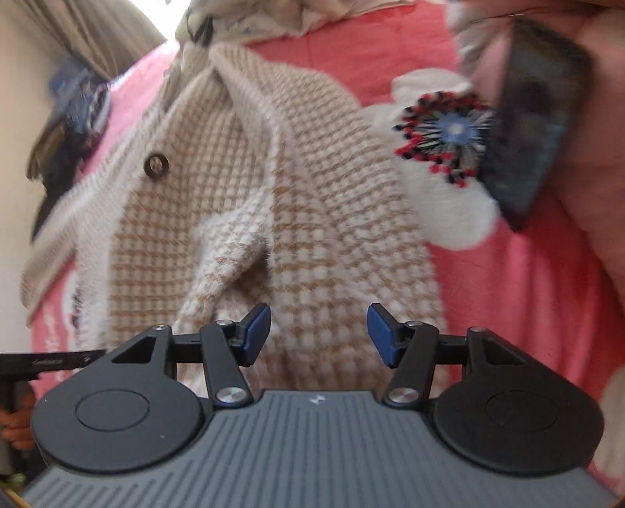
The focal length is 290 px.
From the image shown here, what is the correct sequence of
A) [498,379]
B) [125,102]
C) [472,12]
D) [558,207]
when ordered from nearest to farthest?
1. [498,379]
2. [472,12]
3. [558,207]
4. [125,102]

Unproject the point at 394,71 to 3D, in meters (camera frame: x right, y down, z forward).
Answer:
(0.104, -0.219, 0.325)

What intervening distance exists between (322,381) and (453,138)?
25.5 cm

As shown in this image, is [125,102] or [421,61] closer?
[421,61]

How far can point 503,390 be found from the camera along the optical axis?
0.162 ft

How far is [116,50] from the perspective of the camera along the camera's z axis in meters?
1.29

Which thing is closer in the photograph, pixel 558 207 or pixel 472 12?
pixel 472 12

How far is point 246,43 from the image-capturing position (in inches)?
19.00

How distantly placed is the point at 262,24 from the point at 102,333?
0.62 metres

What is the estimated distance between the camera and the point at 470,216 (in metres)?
0.23

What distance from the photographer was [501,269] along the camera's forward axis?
8.19 inches

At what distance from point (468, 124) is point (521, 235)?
0.428ft

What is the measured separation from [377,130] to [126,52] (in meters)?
2.06

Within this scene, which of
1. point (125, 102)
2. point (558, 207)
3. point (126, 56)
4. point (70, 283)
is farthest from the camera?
point (126, 56)

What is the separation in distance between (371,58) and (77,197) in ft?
2.01

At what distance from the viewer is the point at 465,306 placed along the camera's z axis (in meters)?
0.21

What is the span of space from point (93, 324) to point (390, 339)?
1.482ft

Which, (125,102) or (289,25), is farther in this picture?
(125,102)

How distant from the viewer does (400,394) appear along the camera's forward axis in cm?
5.5

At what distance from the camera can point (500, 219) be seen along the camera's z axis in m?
0.22

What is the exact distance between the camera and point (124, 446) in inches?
1.31

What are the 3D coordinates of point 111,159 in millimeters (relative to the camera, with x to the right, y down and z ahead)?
(-408, -158, 460)

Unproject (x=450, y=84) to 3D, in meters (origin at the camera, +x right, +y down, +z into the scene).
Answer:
(0.165, -0.186, 0.288)
